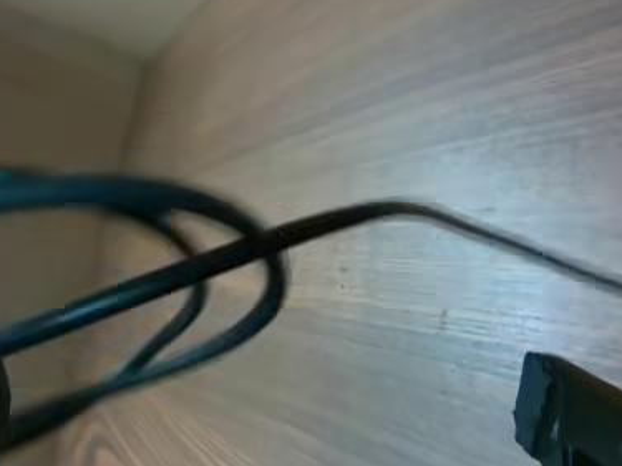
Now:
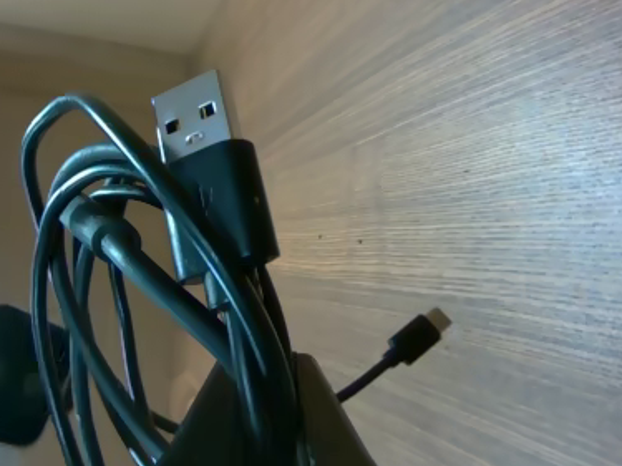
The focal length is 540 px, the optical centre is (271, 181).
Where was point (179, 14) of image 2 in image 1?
[153, 11]
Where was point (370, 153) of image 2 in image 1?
[370, 179]
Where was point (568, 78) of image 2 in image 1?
[621, 130]
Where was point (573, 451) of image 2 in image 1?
out of view
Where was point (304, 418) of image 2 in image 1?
on the gripper
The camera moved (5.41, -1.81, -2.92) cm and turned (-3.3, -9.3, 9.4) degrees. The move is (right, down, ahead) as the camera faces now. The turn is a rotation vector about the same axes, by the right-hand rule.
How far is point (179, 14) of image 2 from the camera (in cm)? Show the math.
Same point in image 1: (153, 11)
Lens distortion: small
Without the rotation = (153, 11) rotated by (3.3, 9.3, -9.4) degrees = (212, -4)
Parallax in x = 212 - 179 = 33 px
Pixels from centre = 212 - 271 = -59 px
Depth = (focal length * move right - pixels from centre * move ahead) / parallax = (540 * 5.41 - (-59) * (-2.92)) / 33 = (2921.4 - 172.28) / 33 = 2749.12 / 33 = 83.3 cm
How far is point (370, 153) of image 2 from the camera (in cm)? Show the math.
Same point in image 1: (370, 179)
Lens distortion: small
Without the rotation = (370, 179) rotated by (3.3, 9.3, -9.4) degrees = (460, 123)
Parallax in x = 460 - 370 = 90 px
Pixels from centre = 460 - 271 = 189 px
Depth = (focal length * move right - pixels from centre * move ahead) / parallax = (540 * 5.41 - 189 * (-2.92)) / 90 = (2921.4 - (-551.88)) / 90 = 3473.28 / 90 = 38.6 cm
